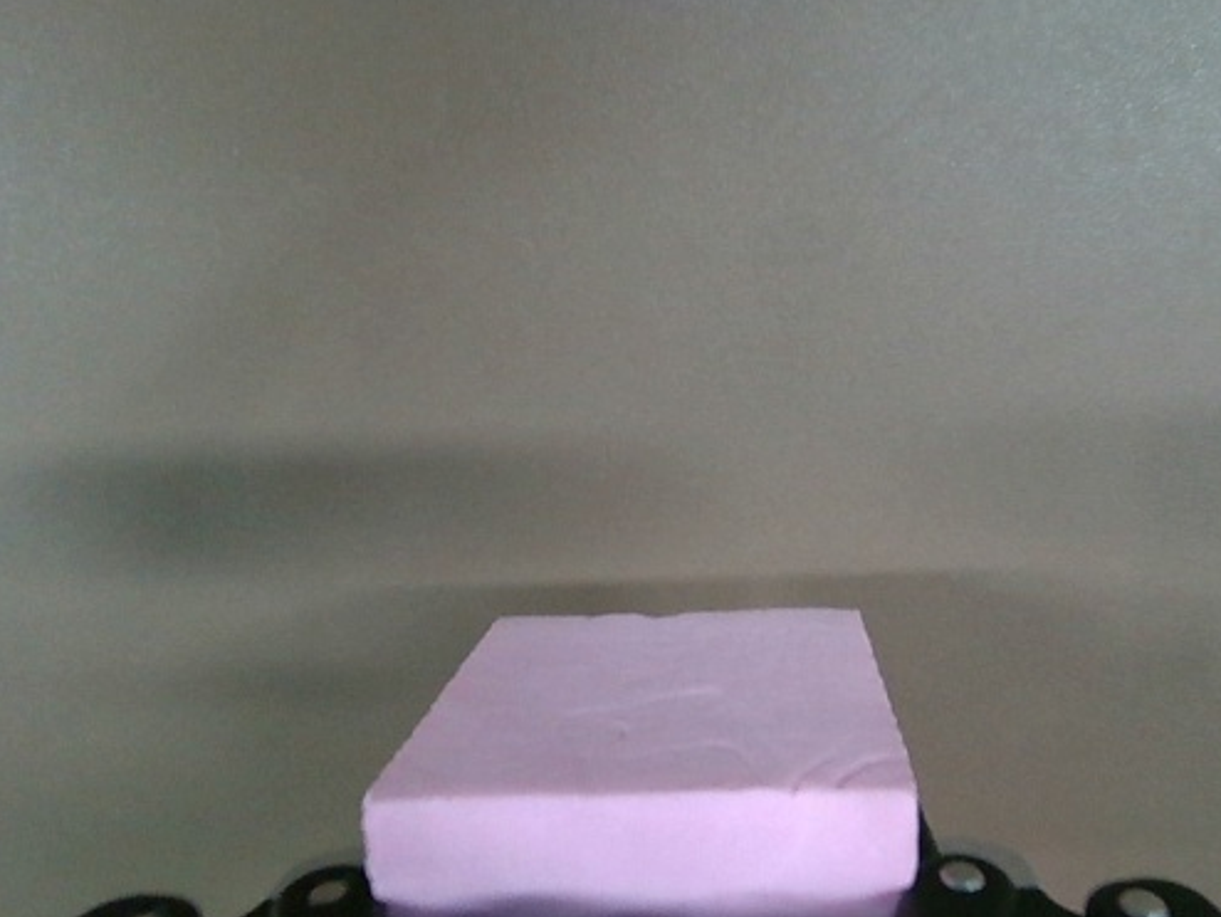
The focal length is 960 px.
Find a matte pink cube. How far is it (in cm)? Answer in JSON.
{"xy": [616, 760], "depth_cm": 11.2}
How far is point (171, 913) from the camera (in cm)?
10.5
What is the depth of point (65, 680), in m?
0.252
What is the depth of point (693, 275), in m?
0.228
